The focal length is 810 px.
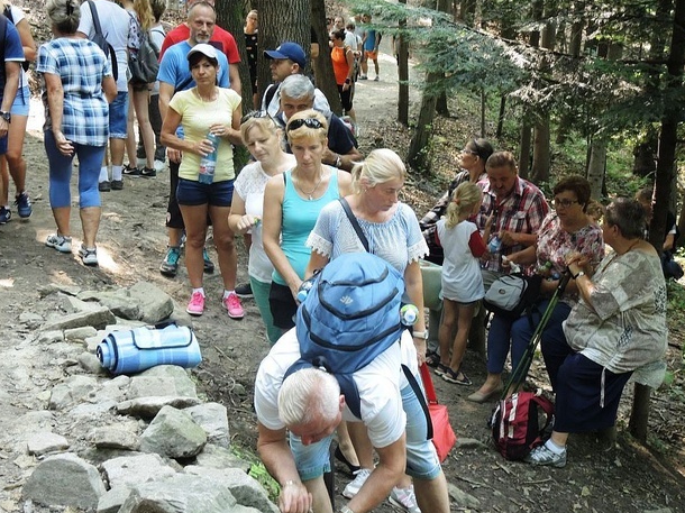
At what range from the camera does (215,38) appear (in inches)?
289

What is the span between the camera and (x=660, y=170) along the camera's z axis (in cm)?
660

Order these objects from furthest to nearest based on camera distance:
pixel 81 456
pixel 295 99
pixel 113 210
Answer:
pixel 113 210 > pixel 295 99 > pixel 81 456

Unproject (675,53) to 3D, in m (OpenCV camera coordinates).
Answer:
(2.59, -1.58, 6.28)

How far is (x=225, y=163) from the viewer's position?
6.38 metres

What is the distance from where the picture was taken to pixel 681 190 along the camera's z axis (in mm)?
18582

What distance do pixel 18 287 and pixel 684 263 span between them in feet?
39.4

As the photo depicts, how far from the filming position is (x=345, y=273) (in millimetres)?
3199

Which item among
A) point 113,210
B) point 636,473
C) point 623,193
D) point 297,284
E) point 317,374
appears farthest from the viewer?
point 623,193

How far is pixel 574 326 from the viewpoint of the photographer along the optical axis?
19.6 feet

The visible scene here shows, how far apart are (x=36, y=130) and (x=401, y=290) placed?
920cm

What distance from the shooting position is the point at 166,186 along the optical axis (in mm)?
9668

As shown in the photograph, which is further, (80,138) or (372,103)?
(372,103)

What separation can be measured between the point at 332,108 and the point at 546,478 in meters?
6.80

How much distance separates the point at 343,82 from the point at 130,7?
7207 mm

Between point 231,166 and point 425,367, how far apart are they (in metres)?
2.88

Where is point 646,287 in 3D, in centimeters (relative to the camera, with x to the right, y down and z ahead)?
(212, 22, 561)

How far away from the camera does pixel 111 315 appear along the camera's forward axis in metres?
5.61

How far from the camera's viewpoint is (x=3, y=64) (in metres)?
6.53

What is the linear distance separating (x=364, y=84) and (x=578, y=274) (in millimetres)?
18141

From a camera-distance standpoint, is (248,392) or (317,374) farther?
(248,392)

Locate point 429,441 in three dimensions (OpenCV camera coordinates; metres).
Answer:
(0.39, 0.84, 3.65)

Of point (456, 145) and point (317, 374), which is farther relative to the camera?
point (456, 145)
